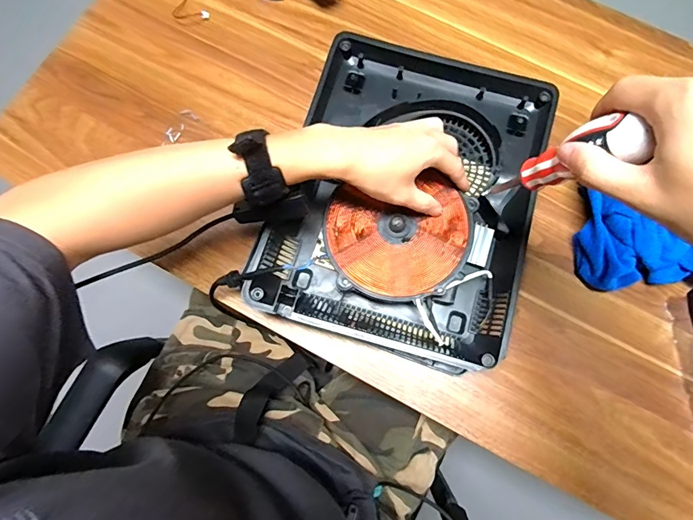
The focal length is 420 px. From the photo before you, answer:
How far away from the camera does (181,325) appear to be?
662 mm

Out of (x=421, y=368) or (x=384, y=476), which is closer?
(x=421, y=368)

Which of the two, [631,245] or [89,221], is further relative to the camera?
[631,245]

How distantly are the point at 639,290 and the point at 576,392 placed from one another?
141 millimetres

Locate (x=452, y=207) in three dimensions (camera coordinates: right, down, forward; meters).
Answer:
(0.116, -0.056, 0.443)

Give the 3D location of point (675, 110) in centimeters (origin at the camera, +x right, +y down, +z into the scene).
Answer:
(15.7, -7.1, 18.8)

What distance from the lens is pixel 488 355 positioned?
40.9cm

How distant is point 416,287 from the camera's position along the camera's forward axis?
16.81 inches

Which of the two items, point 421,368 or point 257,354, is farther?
point 257,354

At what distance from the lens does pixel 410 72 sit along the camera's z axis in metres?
0.503

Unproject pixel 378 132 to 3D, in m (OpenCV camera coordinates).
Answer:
(0.030, -0.116, 0.379)

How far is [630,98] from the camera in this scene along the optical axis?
8.45 inches

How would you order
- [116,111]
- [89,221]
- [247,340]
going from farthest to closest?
[247,340]
[116,111]
[89,221]

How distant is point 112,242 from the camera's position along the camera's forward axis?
0.336 meters

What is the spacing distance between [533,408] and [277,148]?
380 mm

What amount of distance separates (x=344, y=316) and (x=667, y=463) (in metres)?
0.376

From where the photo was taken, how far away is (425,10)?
57.5cm

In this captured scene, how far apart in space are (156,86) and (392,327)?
435 mm

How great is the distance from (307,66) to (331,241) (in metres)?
0.265

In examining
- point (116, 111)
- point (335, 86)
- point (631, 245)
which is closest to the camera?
point (631, 245)

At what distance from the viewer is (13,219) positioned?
0.979ft

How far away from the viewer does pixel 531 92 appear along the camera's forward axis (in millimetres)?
483

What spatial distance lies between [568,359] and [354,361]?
24.6 cm
